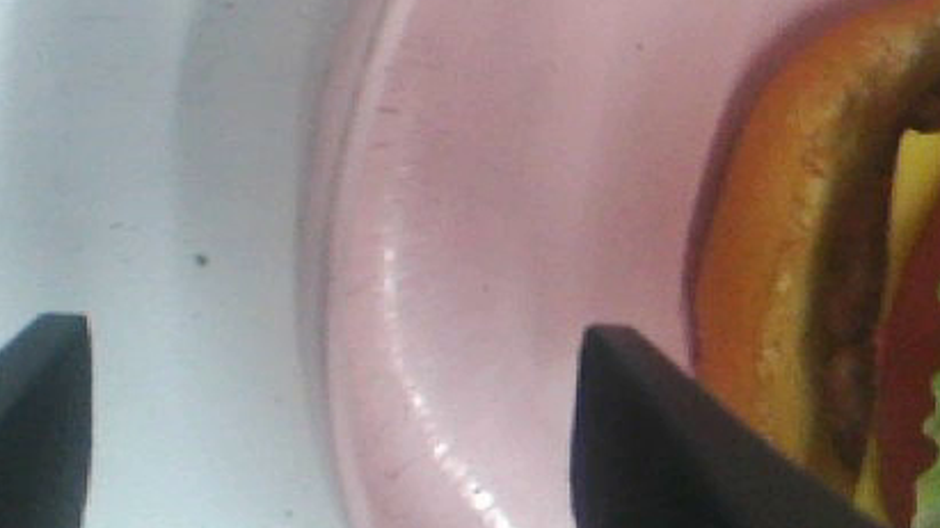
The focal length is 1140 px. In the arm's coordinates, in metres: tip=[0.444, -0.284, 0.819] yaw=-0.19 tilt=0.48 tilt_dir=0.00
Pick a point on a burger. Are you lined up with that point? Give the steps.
Burger: pixel (888, 259)
Where the gripper would land: (159, 214)
Offset right in the image: about 0.099 m
Offset up in the image: about -0.006 m
Image right, in the arm's axes = (cos(yaw), sin(yaw)) = (cos(-0.19), sin(-0.19)) = (0.982, -0.189)
Image up, in the arm's axes = (-sin(yaw), cos(yaw)) = (0.189, 0.982)
Move = offset right * image right + offset up * image up = 0.099 * (0.982, -0.189) + (-0.006) * (0.189, 0.982) = (0.096, -0.025) m
New position = tip + move = (0.444, -0.284) + (0.096, -0.025) = (0.540, -0.309) m
Distance to move = sqrt(0.096^2 + (-0.025)^2) = 0.099 m
Lined up (within 0.02 m)? 0.099 >= 0.02, so no
